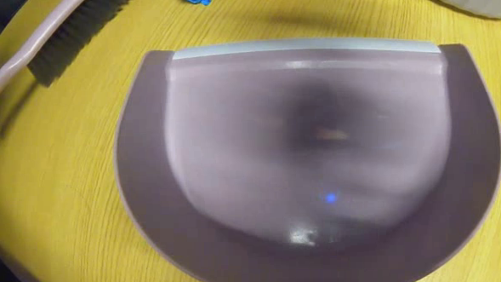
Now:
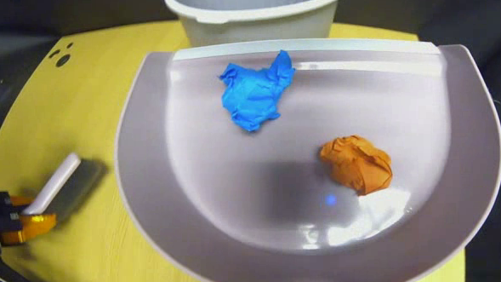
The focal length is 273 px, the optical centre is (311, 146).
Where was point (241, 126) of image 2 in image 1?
moved
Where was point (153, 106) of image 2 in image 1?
moved
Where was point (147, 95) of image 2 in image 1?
moved
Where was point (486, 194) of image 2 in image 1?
on the gripper
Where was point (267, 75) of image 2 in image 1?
moved
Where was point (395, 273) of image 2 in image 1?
on the gripper
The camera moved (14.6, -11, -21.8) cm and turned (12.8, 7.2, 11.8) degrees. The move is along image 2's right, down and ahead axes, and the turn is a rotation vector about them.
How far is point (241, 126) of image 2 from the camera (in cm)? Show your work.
Same point in image 1: it moved, so can't triangulate
Depth by eye ≈ 15.7 cm
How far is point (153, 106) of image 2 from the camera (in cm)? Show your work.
Same point in image 1: it moved, so can't triangulate
Depth by eye ≈ 15.1 cm
